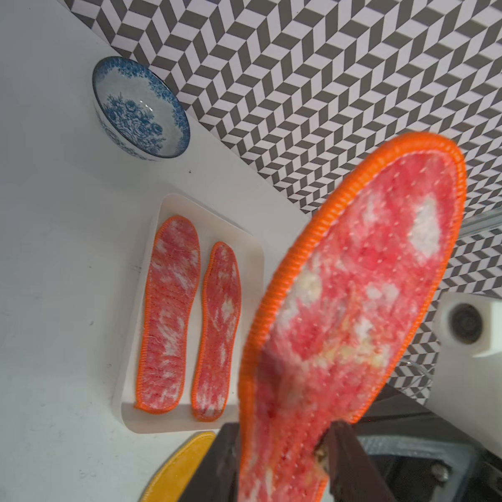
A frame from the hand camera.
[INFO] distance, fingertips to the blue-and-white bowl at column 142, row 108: 0.44 meters
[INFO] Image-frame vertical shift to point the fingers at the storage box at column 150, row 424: down
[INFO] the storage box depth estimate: 0.32 meters
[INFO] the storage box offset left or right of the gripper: 0.13 meters left
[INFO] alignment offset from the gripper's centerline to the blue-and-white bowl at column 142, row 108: 0.18 meters left / 0.10 meters up
